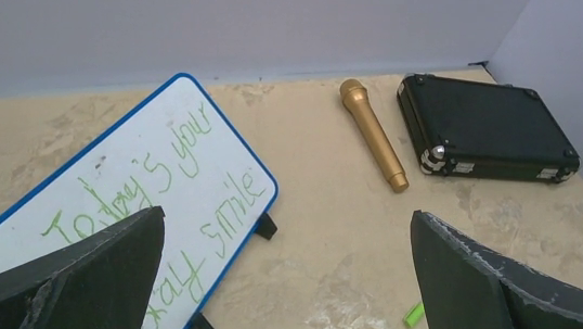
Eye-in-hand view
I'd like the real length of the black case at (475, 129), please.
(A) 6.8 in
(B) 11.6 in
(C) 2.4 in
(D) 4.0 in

(B)

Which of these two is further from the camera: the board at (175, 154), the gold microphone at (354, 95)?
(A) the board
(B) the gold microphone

(B)

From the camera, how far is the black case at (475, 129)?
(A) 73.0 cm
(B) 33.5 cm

(A)

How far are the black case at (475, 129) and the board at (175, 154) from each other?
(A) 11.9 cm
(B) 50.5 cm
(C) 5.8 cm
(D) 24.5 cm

(B)

